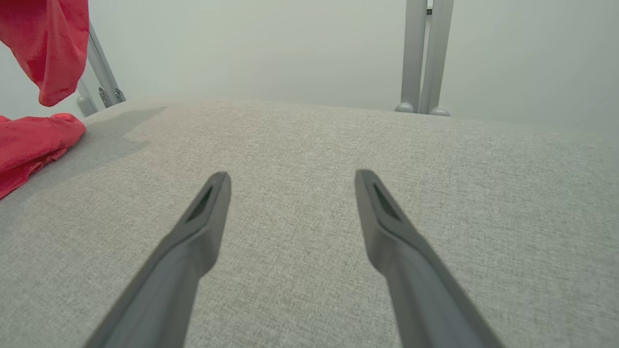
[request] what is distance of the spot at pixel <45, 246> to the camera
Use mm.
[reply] 245 mm
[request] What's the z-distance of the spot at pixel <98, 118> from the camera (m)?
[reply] 0.485 m
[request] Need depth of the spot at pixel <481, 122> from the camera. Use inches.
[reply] 13.8 in
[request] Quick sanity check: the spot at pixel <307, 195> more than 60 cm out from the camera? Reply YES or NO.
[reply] NO
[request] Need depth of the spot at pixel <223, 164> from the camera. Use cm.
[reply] 30.7 cm
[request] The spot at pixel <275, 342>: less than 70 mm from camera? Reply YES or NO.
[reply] NO
